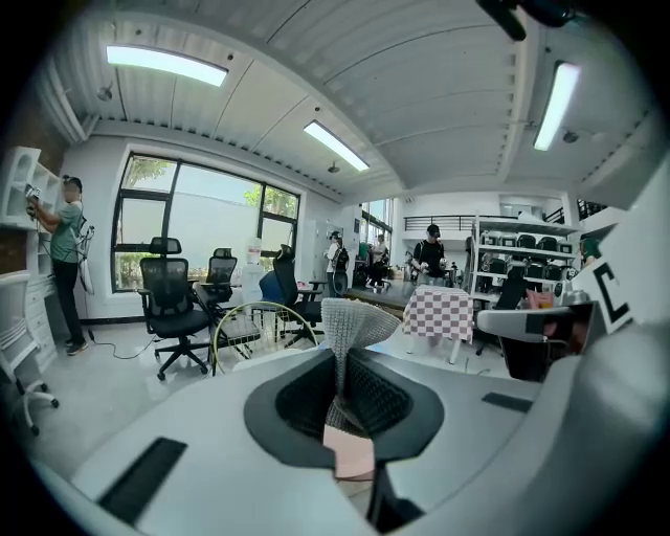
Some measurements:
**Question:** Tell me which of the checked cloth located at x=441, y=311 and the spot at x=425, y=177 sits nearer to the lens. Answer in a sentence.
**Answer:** Measured from the camera, the closer of the checked cloth located at x=441, y=311 and the spot at x=425, y=177 is the checked cloth located at x=441, y=311.

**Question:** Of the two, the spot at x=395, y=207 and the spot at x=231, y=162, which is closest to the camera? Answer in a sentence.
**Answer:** In this photo, of the spot at x=395, y=207 and the spot at x=231, y=162, the one closer to the camera is the spot at x=231, y=162.

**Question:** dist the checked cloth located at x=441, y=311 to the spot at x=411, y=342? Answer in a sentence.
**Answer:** Measured in 3D, the distance from the checked cloth located at x=441, y=311 to the spot at x=411, y=342 is 0.55 metres.

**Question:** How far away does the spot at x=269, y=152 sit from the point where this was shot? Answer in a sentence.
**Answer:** The spot at x=269, y=152 appears at a camera distance of 2.34 metres.

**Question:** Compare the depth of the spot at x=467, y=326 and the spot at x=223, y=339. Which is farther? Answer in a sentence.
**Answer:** For the spot at x=467, y=326 versus the spot at x=223, y=339, the deeper object is the spot at x=467, y=326.

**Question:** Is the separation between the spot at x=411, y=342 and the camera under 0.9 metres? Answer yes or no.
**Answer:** no

